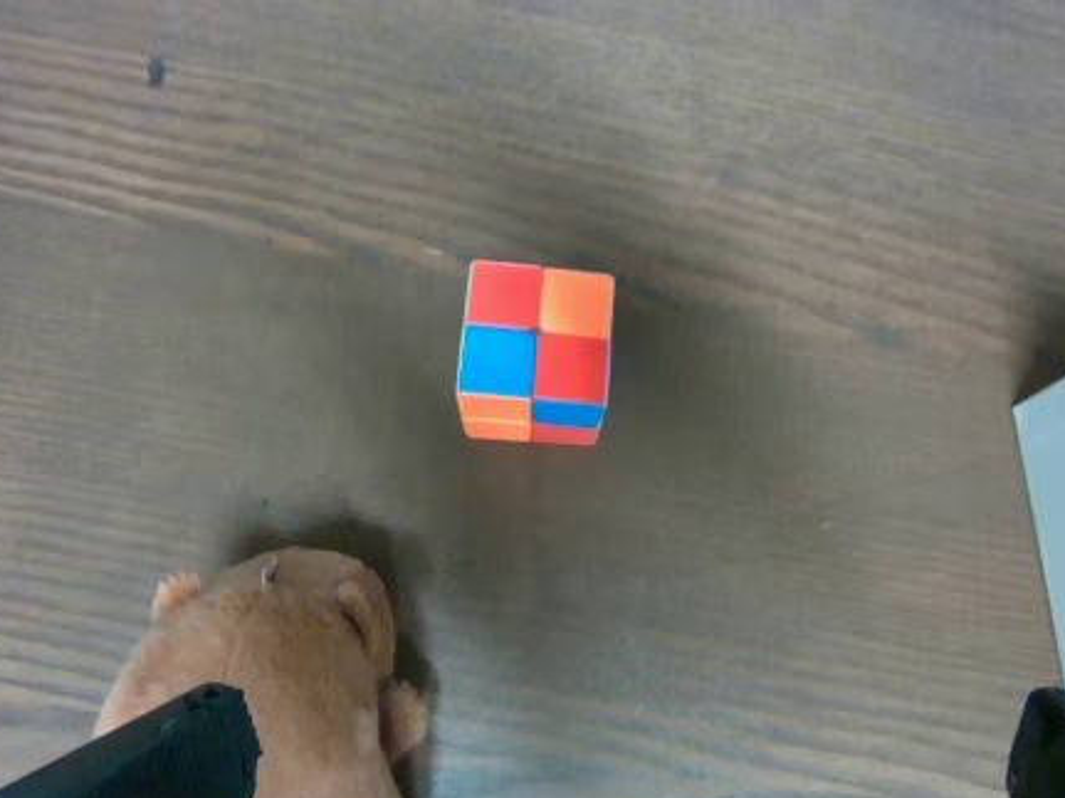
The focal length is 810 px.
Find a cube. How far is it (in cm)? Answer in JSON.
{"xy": [542, 310], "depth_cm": 27.2}
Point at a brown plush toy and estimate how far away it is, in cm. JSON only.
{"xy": [277, 628], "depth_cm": 21.2}
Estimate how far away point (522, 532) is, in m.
0.30
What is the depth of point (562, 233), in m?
0.34
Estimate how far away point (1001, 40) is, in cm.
40.3
